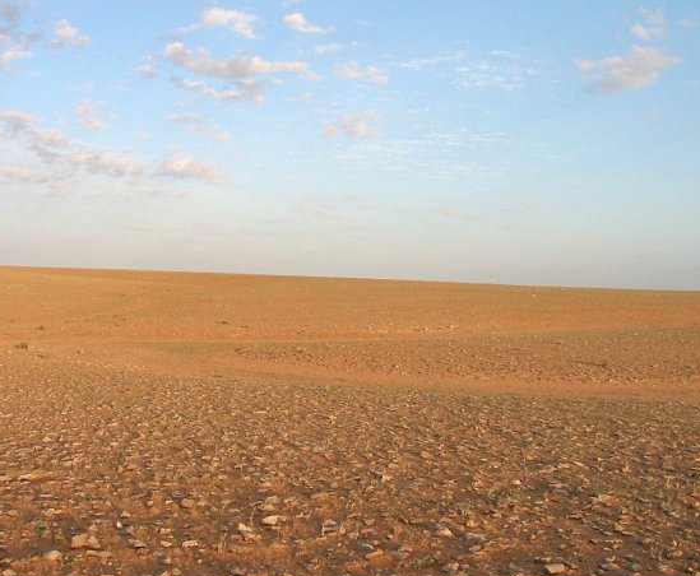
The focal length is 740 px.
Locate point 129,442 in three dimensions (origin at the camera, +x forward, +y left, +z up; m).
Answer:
(10.09, 3.02, -2.12)

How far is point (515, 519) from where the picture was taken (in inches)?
279

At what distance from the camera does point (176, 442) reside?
33.3 feet

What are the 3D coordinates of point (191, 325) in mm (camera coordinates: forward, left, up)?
(35666, 7635, -1825)

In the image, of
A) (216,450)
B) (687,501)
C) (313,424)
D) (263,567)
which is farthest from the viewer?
(313,424)

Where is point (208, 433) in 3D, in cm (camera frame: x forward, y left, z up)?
(1081, 208, -214)

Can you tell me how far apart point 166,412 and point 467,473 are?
233 inches

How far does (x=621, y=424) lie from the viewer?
12055mm

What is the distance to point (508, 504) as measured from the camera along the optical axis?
7.55 meters

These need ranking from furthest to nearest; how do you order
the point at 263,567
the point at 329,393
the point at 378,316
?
the point at 378,316
the point at 329,393
the point at 263,567

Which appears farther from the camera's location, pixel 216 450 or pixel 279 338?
pixel 279 338

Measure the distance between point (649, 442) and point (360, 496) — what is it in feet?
16.5

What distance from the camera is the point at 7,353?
22319 mm

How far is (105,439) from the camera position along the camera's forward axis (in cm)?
1025

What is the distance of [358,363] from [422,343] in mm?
5483

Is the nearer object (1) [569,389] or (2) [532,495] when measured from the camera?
(2) [532,495]

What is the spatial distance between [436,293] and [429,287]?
10748 mm

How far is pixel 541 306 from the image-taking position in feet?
164

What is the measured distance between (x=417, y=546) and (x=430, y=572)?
57 centimetres

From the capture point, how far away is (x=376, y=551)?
6227 millimetres

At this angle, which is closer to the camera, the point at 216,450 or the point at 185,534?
the point at 185,534

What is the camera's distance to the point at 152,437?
10.4 meters

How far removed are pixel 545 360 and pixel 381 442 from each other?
14.2 m
